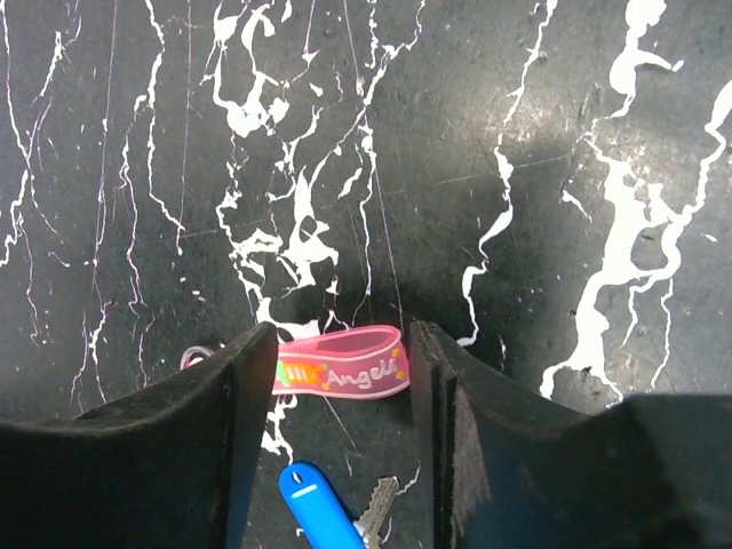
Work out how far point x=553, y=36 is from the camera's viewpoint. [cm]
12.2 centimeters.
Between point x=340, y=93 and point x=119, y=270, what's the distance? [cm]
About 12.3 centimeters.
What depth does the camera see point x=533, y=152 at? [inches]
Roughly 5.1 inches.
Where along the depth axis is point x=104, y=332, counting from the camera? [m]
0.203 meters or so.
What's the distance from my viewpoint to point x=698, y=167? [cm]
11.8 centimeters, roughly.
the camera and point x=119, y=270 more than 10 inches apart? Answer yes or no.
No.
